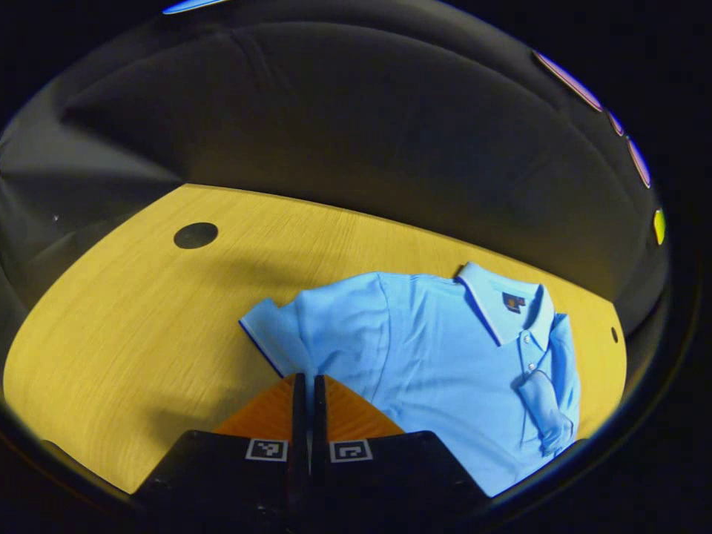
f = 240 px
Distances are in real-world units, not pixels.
Straight-line distance, the point at column 427, row 238 to the point at column 324, row 302: 18.6 cm.
Straight-line distance, the point at column 325, row 148 to the point at column 237, row 303: 19.9 cm.
Straight-line distance, the point at column 263, row 94 to the point at column 228, row 260: 19.8 cm.
The point at column 228, row 260 is at a depth of 19.6 cm.
From the lens, the point at column 263, row 94 is about 16.4 cm away.
Of the point at column 325, row 148 and the point at column 237, row 303, the more distant from the viewpoint is the point at column 325, row 148.
From the viewpoint of this photo, the point at column 449, row 302 is 21.8 cm away.
The camera sees the point at column 324, row 302 at a depth of 18.2 cm.
